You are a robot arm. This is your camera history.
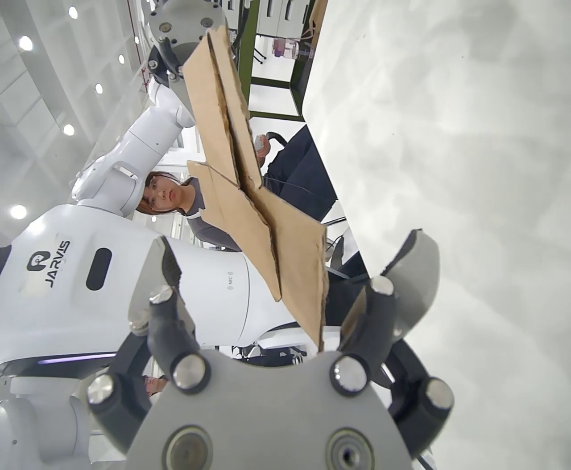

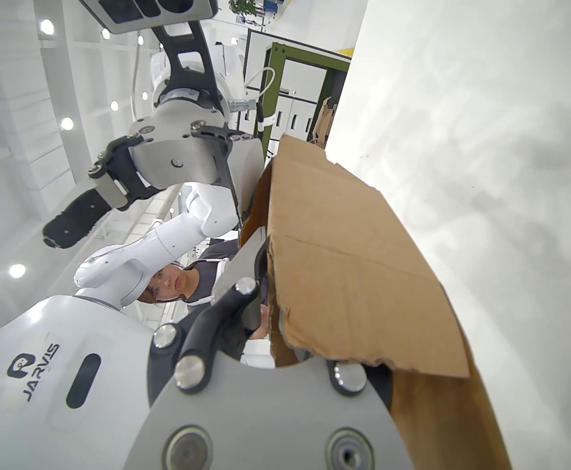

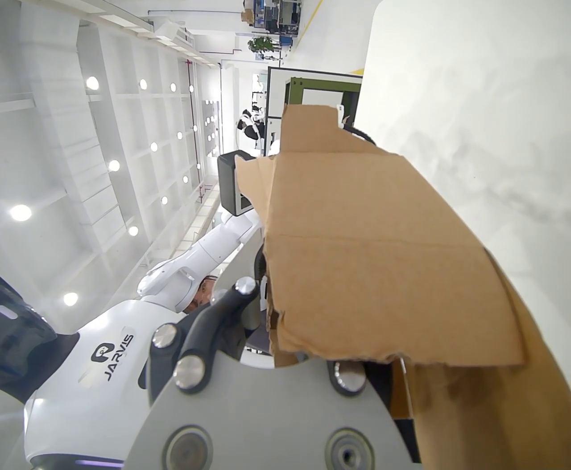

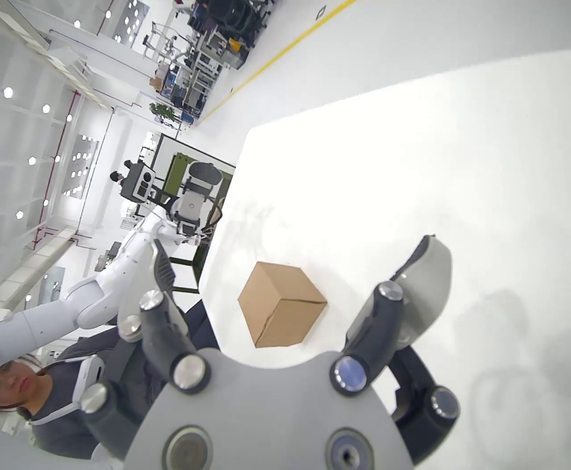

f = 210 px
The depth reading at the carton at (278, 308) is 26.2 centimeters.
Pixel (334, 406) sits 5.1 centimeters from the camera.
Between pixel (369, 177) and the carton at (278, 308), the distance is 21.2 centimeters.
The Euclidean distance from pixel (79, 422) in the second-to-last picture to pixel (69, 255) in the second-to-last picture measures 503.5 centimeters.
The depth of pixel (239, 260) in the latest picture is 54.4 centimeters.
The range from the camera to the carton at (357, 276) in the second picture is 7.6 centimeters.
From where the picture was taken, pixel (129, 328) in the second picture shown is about 34.9 centimeters away.
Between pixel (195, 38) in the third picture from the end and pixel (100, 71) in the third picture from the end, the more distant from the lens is pixel (100, 71) in the third picture from the end.
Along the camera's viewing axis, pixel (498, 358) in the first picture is 17.6 centimeters out.
